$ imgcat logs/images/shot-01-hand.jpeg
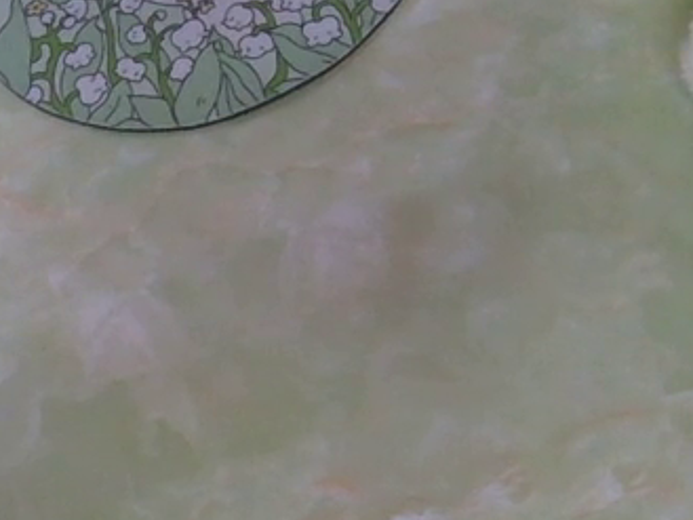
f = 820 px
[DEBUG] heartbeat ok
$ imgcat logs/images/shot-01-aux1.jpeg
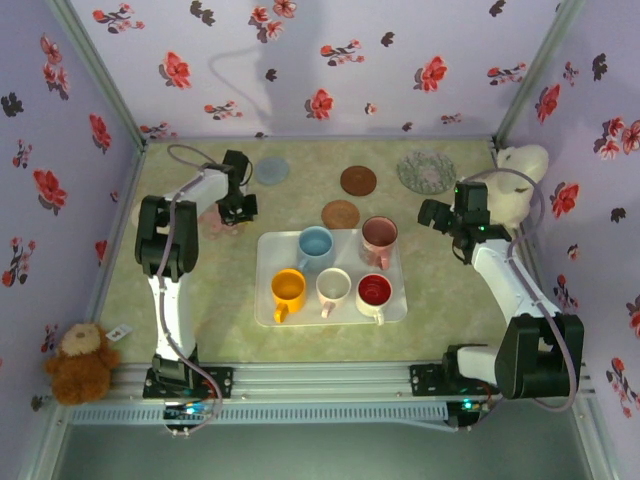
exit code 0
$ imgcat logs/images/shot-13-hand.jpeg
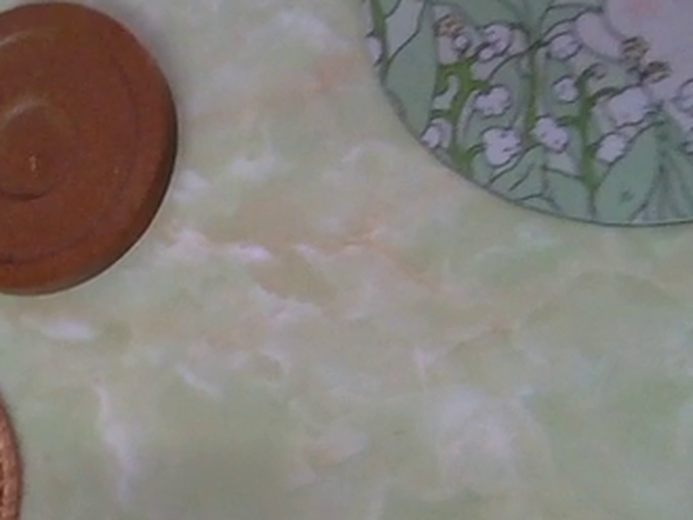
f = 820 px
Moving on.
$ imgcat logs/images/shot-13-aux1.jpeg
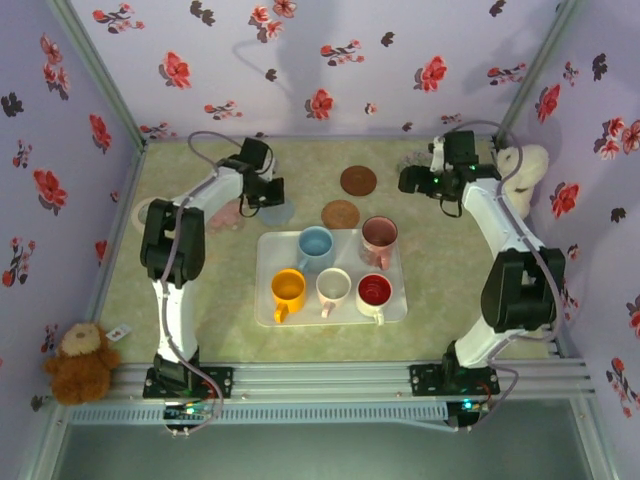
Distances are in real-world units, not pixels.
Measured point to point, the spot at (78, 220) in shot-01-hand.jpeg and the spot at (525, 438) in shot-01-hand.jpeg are 0.158m apart.
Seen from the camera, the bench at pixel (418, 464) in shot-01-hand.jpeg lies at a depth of 0.232m.
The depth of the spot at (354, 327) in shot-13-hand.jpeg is 0.264m.
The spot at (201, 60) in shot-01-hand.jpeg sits 0.290m from the camera.
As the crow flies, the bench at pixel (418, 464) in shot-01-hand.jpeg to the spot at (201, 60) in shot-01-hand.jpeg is 0.157m.
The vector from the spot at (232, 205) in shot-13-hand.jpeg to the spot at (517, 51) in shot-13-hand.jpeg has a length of 0.104m.
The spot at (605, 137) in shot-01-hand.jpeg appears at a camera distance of 0.269m.
